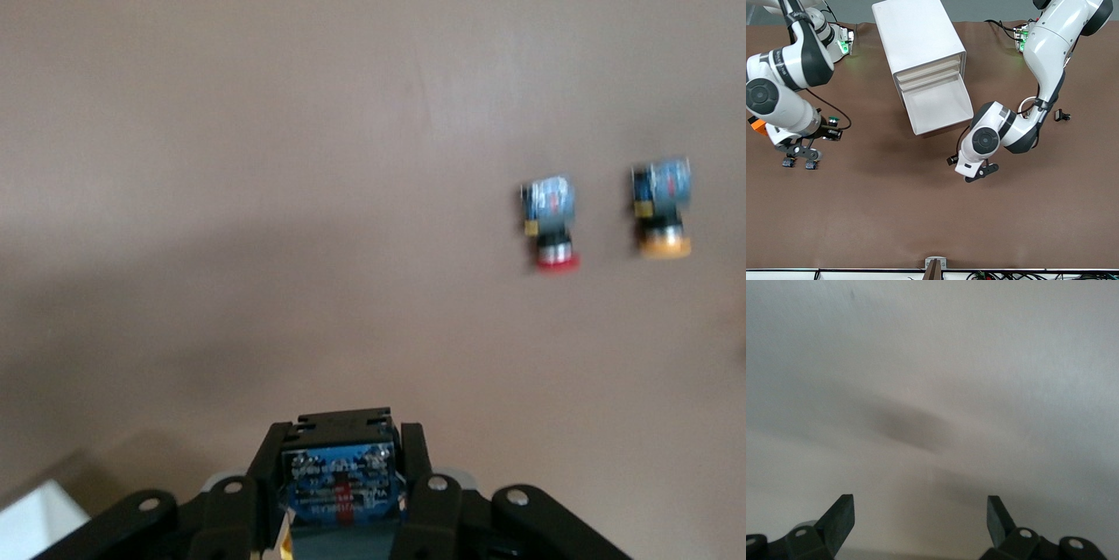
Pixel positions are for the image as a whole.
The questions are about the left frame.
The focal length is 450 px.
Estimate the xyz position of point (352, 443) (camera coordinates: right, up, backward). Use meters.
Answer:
(-0.007, -0.047, -0.130)

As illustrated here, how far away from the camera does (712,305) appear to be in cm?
43.6

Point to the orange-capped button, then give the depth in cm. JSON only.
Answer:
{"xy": [664, 211], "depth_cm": 38.9}

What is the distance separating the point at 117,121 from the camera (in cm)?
36.5

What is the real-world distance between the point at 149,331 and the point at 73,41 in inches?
9.57

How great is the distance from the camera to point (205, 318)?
410mm

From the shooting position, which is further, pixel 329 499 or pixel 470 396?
pixel 470 396

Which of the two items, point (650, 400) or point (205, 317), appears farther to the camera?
point (650, 400)

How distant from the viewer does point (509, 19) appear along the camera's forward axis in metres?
0.364

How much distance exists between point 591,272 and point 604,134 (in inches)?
4.89

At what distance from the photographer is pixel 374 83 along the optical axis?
14.58 inches

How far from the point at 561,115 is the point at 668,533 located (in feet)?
1.554

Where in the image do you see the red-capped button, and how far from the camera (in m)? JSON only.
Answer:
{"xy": [553, 222], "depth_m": 0.378}

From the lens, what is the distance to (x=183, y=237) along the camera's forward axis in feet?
1.284

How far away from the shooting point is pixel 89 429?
0.427m

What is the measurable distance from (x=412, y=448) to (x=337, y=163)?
293 millimetres

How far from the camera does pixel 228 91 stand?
36.5cm

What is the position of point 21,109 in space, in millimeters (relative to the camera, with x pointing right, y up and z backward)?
(-284, 139, -359)

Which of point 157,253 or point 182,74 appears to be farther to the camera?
point 157,253
